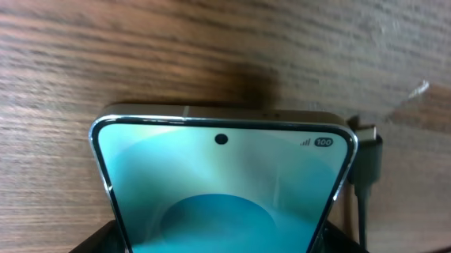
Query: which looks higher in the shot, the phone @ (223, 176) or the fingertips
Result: The phone @ (223, 176)
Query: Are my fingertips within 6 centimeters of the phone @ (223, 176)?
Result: Yes
